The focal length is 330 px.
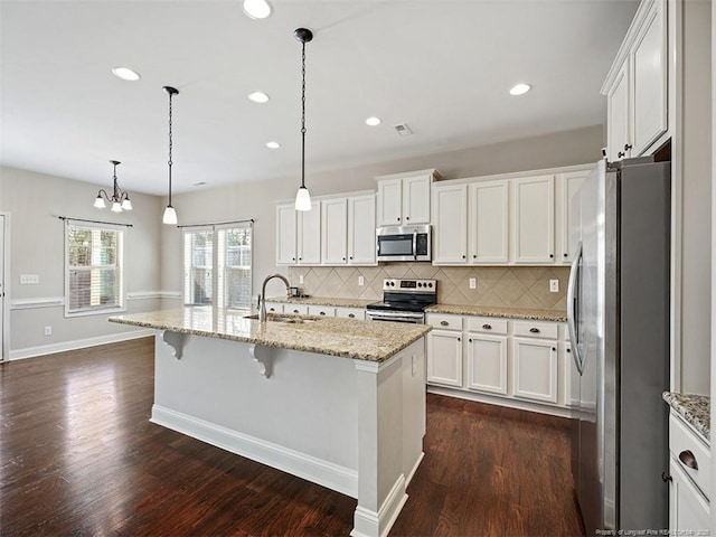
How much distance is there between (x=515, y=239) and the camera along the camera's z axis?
341cm

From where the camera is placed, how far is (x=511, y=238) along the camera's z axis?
11.3 ft

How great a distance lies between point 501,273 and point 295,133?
2.77 m

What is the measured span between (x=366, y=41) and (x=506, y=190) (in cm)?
210

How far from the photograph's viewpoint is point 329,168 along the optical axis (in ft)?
15.9

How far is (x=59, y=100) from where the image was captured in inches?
110

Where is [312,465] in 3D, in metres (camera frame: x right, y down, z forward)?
(-0.29, 1.26, 2.09)

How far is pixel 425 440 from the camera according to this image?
263cm

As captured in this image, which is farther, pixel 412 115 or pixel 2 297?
pixel 2 297

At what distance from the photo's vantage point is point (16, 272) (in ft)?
15.6

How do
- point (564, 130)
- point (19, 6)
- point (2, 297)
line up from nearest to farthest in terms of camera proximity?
point (19, 6)
point (564, 130)
point (2, 297)

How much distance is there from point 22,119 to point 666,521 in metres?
5.41

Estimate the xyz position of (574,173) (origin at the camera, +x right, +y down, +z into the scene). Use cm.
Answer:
(207, -90, 313)

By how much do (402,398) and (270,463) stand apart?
107 centimetres

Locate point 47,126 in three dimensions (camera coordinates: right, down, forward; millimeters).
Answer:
(-3165, -1443, 3340)

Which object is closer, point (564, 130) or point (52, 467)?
point (52, 467)

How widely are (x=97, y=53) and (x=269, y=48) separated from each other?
1151 millimetres

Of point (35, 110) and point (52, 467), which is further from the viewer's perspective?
point (35, 110)

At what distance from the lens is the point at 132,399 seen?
3346mm

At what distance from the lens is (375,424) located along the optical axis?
1.63 meters

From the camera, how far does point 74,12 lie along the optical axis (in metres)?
1.84

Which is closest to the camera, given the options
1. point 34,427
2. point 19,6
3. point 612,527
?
point 612,527

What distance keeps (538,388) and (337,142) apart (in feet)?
10.9
